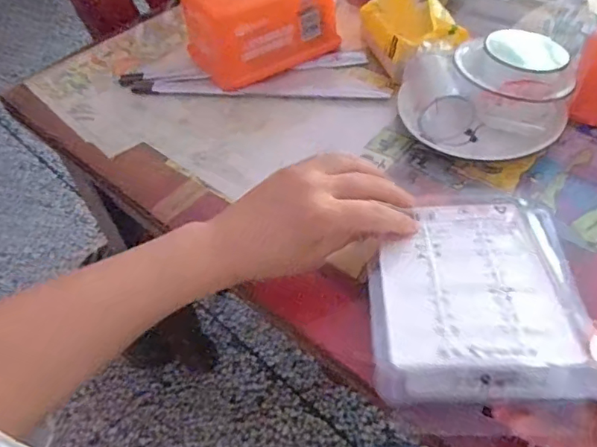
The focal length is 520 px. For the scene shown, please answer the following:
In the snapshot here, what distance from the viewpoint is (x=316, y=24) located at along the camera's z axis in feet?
1.888

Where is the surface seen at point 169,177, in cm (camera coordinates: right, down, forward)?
(-12.3, -4.5, 50.6)

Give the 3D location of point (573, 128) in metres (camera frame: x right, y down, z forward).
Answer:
(0.269, -0.092, 0.490)

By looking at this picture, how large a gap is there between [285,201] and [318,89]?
25.8 cm

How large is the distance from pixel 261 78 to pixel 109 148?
18.0 centimetres

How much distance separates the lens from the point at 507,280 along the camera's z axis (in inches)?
13.60

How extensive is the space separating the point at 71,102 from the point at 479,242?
47.3cm

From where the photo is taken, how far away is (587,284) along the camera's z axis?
0.391 meters

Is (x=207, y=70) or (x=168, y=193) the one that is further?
(x=207, y=70)

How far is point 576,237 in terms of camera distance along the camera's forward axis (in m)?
0.417

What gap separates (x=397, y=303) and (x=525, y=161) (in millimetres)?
224

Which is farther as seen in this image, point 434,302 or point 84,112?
point 84,112

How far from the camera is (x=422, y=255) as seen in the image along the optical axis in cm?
37.3

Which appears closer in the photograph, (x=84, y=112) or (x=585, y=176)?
(x=585, y=176)

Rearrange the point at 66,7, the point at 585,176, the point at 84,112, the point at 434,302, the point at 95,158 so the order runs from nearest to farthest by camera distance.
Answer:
the point at 434,302 → the point at 585,176 → the point at 95,158 → the point at 84,112 → the point at 66,7

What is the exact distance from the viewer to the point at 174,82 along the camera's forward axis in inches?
23.51

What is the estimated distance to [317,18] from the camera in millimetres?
571

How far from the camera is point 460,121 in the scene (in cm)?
46.7

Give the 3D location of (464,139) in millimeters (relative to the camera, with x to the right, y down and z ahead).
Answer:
(158, -79, 482)

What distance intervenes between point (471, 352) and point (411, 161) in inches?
8.91

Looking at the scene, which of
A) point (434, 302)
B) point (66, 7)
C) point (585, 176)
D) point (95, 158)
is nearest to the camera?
point (434, 302)

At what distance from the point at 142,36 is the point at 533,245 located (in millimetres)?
553

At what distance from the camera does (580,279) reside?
39.4cm
